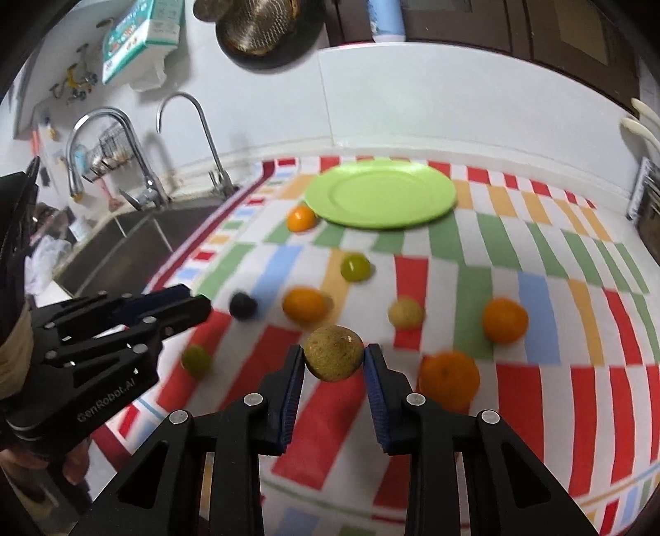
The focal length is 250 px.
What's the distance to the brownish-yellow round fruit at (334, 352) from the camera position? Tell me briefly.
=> Maybe 110 mm.
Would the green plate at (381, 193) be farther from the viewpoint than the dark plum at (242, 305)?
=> Yep
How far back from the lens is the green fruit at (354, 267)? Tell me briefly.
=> Somewhere near 231 mm.
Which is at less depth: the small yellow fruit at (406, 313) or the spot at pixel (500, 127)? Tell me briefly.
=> Going with the small yellow fruit at (406, 313).
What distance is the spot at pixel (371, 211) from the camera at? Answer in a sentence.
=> The spot at pixel (371, 211) sits about 322 mm away.
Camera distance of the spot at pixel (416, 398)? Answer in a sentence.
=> That's 74 mm.
